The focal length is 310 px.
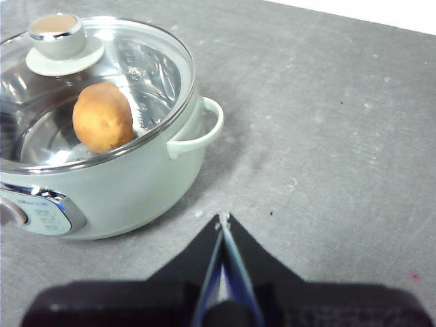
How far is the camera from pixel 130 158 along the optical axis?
0.258 meters

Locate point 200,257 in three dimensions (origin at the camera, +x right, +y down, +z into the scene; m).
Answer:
(-0.007, 0.028, 0.090)

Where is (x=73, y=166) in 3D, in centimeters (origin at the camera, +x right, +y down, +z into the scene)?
(-11.8, 0.3, 24.2)

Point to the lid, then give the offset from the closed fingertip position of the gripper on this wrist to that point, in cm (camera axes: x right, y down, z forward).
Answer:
(103,75), offset (-15.1, -13.5, 25.3)

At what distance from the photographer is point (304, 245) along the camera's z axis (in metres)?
0.339

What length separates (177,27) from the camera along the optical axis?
64.7 cm

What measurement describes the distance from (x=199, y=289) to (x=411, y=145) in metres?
0.447

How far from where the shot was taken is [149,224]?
0.359 m

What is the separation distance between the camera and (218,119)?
0.964ft

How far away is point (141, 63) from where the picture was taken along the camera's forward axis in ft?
1.248

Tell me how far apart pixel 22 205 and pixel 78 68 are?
0.127m

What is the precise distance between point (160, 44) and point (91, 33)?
85mm

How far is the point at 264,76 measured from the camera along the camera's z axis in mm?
534

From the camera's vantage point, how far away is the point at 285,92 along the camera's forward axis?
19.93 inches

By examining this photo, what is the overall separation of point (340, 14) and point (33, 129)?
2.080 ft

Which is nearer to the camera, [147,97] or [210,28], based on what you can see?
[147,97]

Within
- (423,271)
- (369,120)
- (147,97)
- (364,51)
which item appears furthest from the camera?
(364,51)

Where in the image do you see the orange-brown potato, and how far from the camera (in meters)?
[103, 118], 0.325 meters

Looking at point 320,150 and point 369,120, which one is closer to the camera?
point 320,150

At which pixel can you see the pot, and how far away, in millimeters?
[130,185], 277 millimeters
